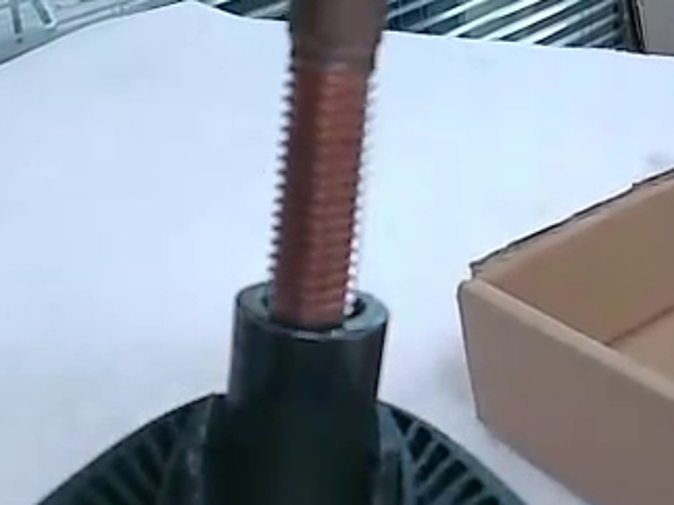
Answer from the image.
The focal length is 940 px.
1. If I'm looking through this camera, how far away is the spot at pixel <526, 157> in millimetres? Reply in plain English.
Around 356 millimetres.
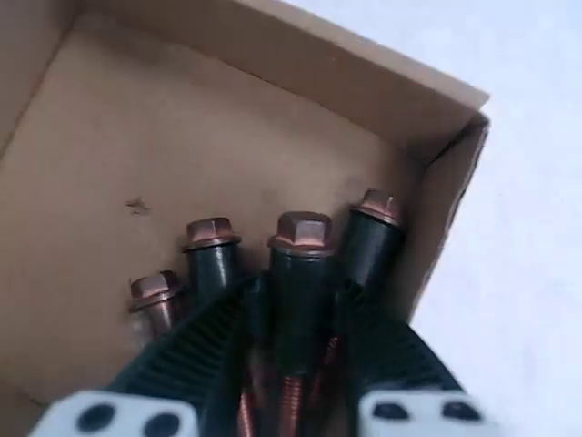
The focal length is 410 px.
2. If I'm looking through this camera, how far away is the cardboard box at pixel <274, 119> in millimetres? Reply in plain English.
Around 160 millimetres.
